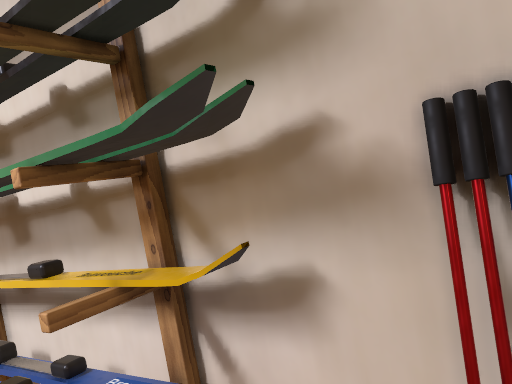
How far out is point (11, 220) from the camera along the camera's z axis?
1.343 m

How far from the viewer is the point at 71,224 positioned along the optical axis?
1.151 meters

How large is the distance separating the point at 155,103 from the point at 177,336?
1.879ft

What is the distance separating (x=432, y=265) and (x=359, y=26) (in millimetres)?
383

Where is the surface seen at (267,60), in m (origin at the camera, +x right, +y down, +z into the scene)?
(0.021, -0.236, 0.741)

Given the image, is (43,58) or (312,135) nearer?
(312,135)

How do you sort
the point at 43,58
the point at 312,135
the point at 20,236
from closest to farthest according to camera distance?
the point at 312,135 < the point at 43,58 < the point at 20,236

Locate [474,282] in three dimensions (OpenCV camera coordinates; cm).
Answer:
(31.4, 13.0, 59.3)

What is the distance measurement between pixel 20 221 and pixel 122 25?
818mm

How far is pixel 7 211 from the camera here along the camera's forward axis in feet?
4.431

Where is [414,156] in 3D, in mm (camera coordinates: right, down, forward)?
(238, -53, 619)

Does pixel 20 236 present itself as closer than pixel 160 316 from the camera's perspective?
No

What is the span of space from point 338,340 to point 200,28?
644 mm

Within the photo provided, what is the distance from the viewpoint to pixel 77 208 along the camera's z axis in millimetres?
1126

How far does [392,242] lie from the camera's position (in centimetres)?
65.3

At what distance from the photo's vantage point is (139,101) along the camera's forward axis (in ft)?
2.960

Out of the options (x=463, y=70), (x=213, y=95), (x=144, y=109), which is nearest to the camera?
(x=144, y=109)

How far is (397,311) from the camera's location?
2.170 feet

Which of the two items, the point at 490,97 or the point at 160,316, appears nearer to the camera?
the point at 490,97

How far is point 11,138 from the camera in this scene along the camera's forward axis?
4.203 ft

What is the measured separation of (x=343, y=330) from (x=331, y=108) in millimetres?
382

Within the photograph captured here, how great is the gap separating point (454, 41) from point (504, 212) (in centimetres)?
24.5

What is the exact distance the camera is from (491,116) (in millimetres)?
532
